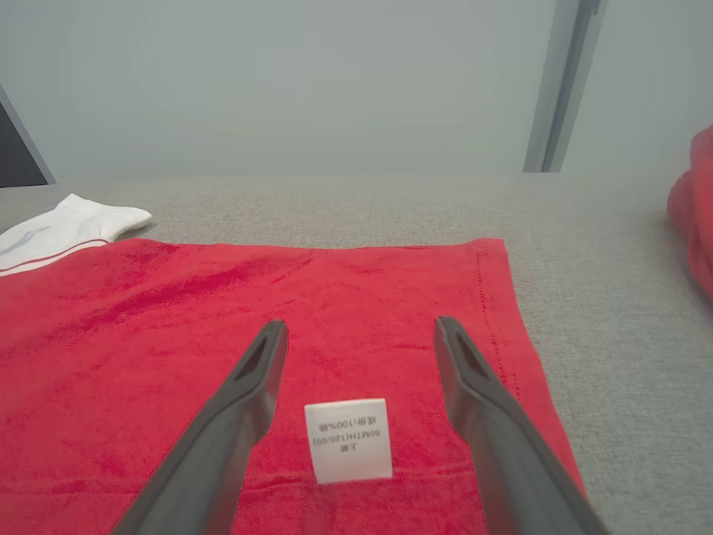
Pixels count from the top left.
**Confirm or deny: the small white care label is wider than 2 inches. Yes or no?**
No.

**distance from camera to the small white care label?**
The depth is 4.6 inches.

